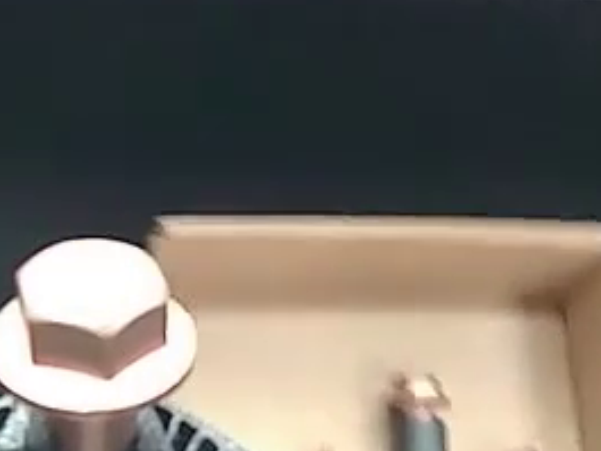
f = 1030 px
From where the picture was taken, the surface at (19, 162) is about 39.8 cm away.
As the crow flies, the surface at (588, 300) to the surface at (60, 182) is 20.9 cm.
The surface at (593, 288) lies at roughly 41.1 cm from the camera.
Going straight from the surface at (271, 397) to the surface at (21, 184) covers 12.7 cm.
